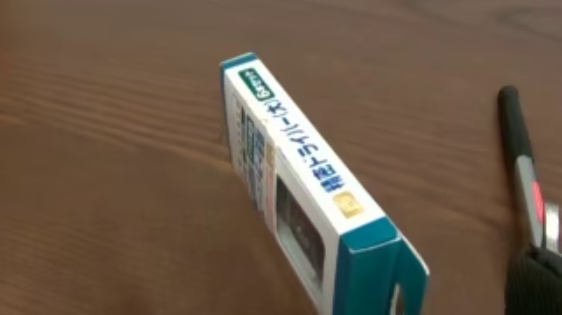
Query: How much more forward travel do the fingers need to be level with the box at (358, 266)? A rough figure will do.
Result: That'd be 3 inches.
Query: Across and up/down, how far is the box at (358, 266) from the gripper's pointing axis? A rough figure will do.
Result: Go 2 inches to the right and 3 inches down.
